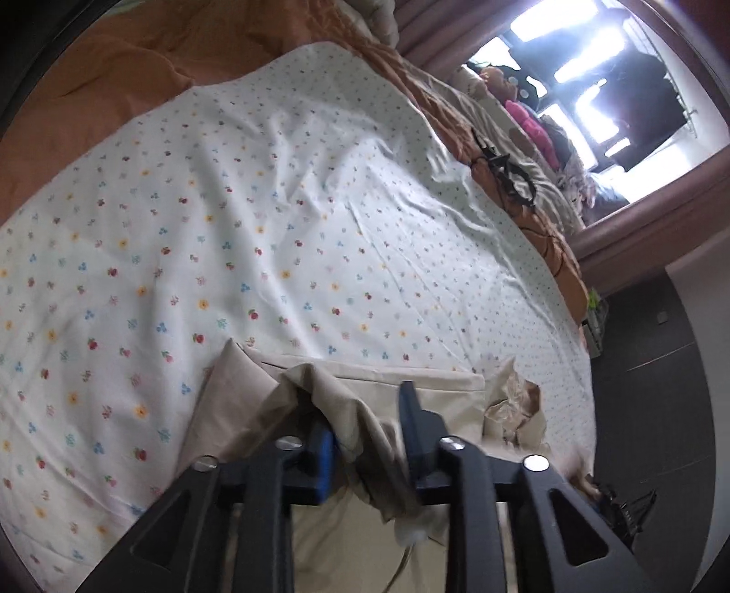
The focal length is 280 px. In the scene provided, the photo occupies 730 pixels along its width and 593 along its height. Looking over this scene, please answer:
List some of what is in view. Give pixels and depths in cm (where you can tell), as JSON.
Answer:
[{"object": "orange quilt", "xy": [114, 91]}, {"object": "beige garment", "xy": [445, 397], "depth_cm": 26.9}]

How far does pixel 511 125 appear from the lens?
1.048m

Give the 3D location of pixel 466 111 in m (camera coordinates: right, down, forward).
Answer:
(0.351, -0.726, 0.751)

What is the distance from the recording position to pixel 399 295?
31.1 centimetres

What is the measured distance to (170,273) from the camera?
6.43 inches

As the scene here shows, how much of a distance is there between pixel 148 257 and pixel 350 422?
0.181 m

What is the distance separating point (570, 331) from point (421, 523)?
0.865 m

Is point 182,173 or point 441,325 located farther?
point 441,325

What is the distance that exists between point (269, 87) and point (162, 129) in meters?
0.201

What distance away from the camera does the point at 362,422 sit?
0.103 m

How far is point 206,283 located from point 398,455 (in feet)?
0.563

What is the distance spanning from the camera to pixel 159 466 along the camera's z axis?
11.0 cm

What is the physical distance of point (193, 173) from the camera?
20.0 cm

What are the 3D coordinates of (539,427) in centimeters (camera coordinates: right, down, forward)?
(26.7, 17.1, 35.4)

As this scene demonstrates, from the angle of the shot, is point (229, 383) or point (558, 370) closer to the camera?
point (229, 383)

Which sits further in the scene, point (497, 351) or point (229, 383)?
point (497, 351)

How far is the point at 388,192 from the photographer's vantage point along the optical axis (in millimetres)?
379

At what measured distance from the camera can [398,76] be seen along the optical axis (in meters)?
0.432
